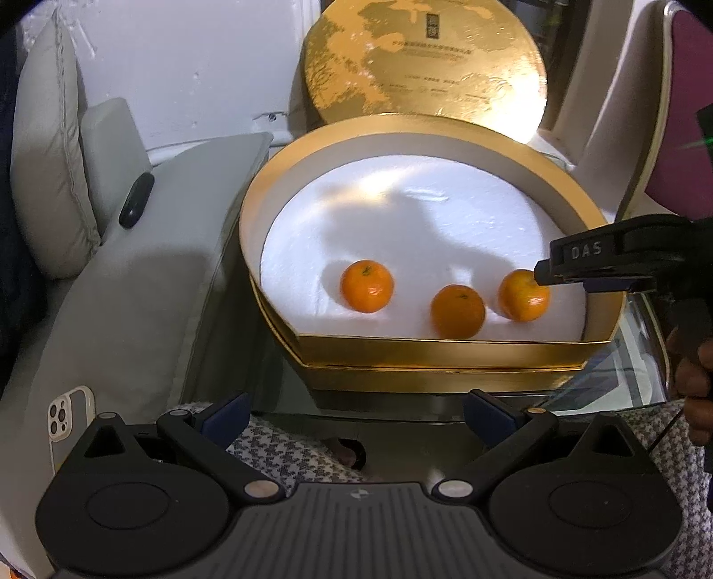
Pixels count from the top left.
What's the camera's distance to the round gold box near (446, 352)?
20.3 centimetres
Can you tell how far the grey cushion near (134, 267) is from the camera?
31.1 centimetres
Along the viewing direction, how far away is the black remote near (136, 201)?
34.5 centimetres
